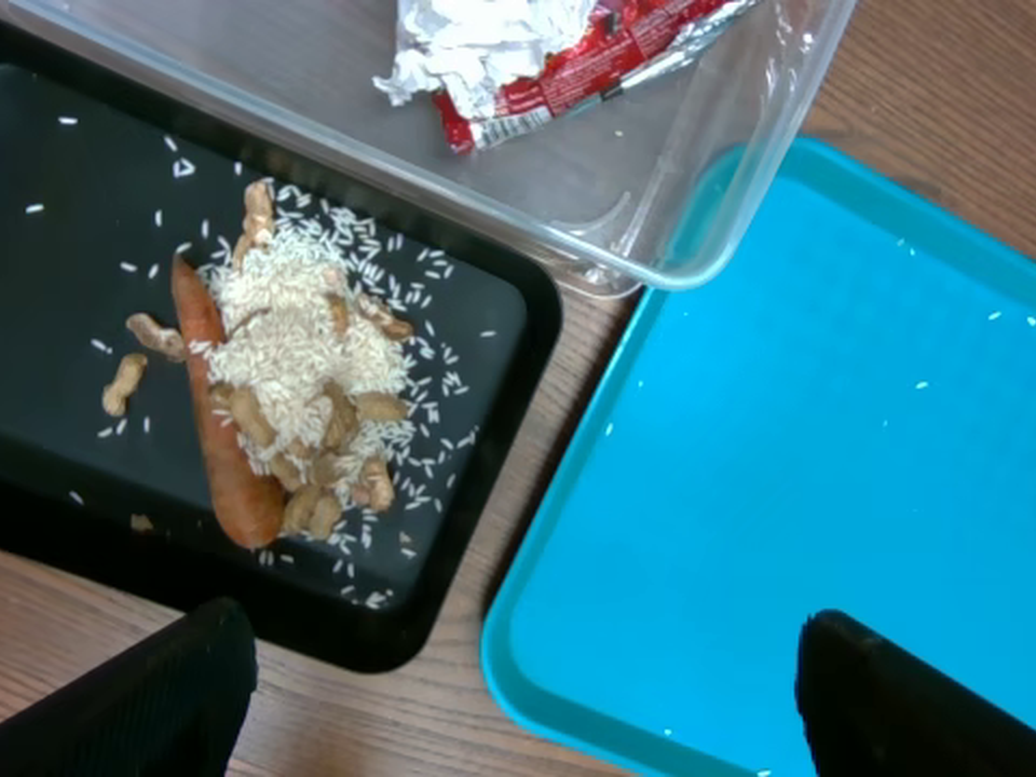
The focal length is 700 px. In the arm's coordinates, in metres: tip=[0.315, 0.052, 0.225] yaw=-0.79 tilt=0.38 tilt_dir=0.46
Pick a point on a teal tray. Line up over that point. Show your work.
Teal tray: pixel (898, 441)
Where the gripper would land: (464, 414)
Error right in the picture: about 0.215 m
Error up in the picture: about -0.015 m
Picture right, in the arm's axes = (cos(yaw), sin(yaw)) = (cos(-0.79), sin(-0.79)) = (0.704, -0.710)
Picture up, in the arm's axes = (-sin(yaw), cos(yaw)) = (0.710, 0.704)
Move = error right * picture right + error up * picture up = 0.215 * (0.704, -0.710) + (-0.015) * (0.710, 0.704) = (0.141, -0.163) m
New position = tip + move = (0.315, 0.052) + (0.141, -0.163) = (0.456, -0.111) m
Distance to move = sqrt(0.141^2 + (-0.163)^2) = 0.216 m
Lined up to begin with (within 0.02 m)? 0.216 >= 0.02, so no
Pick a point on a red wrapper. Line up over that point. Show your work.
Red wrapper: pixel (534, 100)
Where the gripper would land: (464, 414)
Error right in the picture: about 0.027 m
Error up in the picture: about 0.132 m
Picture right, in the arm's axes = (cos(yaw), sin(yaw)) = (cos(-0.79), sin(-0.79)) = (0.704, -0.710)
Picture up, in the arm's axes = (-sin(yaw), cos(yaw)) = (0.710, 0.704)
Move = error right * picture right + error up * picture up = 0.027 * (0.704, -0.710) + 0.132 * (0.710, 0.704) = (0.113, 0.074) m
New position = tip + move = (0.315, 0.052) + (0.113, 0.074) = (0.428, 0.126) m
Distance to move = sqrt(0.113^2 + 0.074^2) = 0.135 m
Lined up to begin with (within 0.02 m)? 0.135 >= 0.02, so no
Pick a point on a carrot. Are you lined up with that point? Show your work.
Carrot: pixel (247, 495)
Where the gripper would land: (464, 414)
Error right in the picture: about -0.090 m
Error up in the picture: about -0.030 m
Picture right, in the arm's axes = (cos(yaw), sin(yaw)) = (cos(-0.79), sin(-0.79)) = (0.704, -0.710)
Picture up, in the arm's axes = (-sin(yaw), cos(yaw)) = (0.710, 0.704)
Move = error right * picture right + error up * picture up = -0.090 * (0.704, -0.710) + (-0.030) * (0.710, 0.704) = (-0.085, 0.043) m
New position = tip + move = (0.315, 0.052) + (-0.085, 0.043) = (0.230, 0.095) m
Distance to move = sqrt((-0.085)^2 + 0.043^2) = 0.095 m
Lined up (within 0.02 m)? 0.095 >= 0.02, so no
